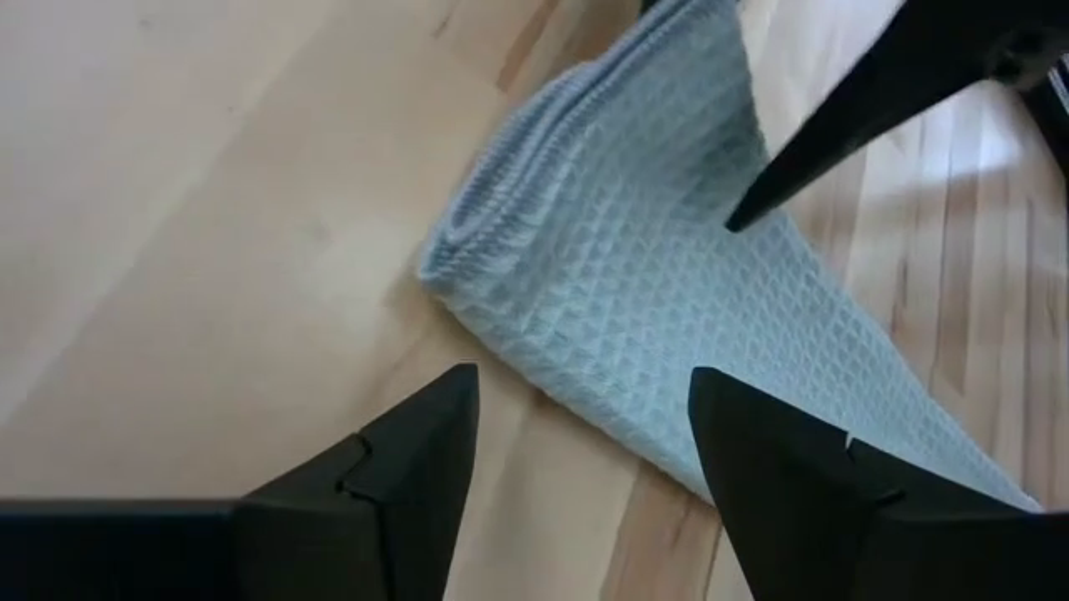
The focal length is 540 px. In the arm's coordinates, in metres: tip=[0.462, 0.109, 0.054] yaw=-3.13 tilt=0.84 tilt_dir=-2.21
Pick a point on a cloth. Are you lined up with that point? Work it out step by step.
Cloth: pixel (585, 264)
Spot straight below the gripper: (496, 415)
Offset right in the image ≈ 0.016 m
Offset up in the image ≈ 0.039 m
Image right, in the arm's axes = (cos(yaw), sin(yaw)) = (cos(-3.13), sin(-3.13)) = (-1.000, -0.012)
Image up, in the arm's axes = (-sin(yaw), cos(yaw)) = (0.012, -1.000)
Move = offset right × image right + offset up × image up = 0.016 × (-1.000, -0.012) + 0.039 × (0.012, -1.000) = (-0.016, -0.039) m
Target = tip + move = (0.462, 0.109) + (-0.016, -0.039) = (0.446, 0.070) m
Distance to move = √((-0.016)² + (-0.039)²) = 0.042 m
Lined up (within 0.02 m)? 0.042 ≥ 0.02, so no
